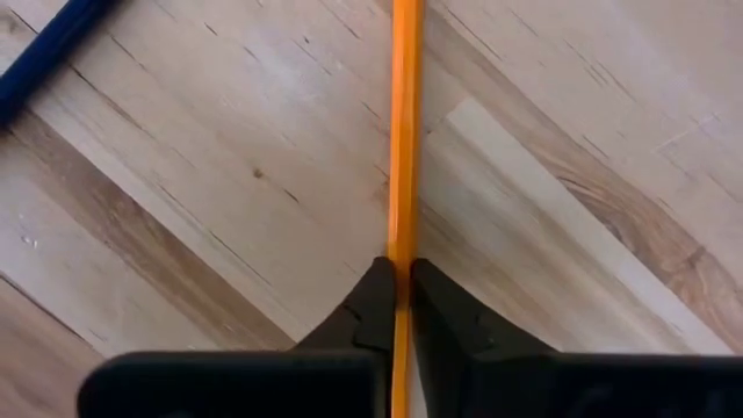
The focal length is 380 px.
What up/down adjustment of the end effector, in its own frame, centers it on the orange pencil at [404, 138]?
up 1.5 in
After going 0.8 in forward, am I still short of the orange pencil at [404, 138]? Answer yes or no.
no
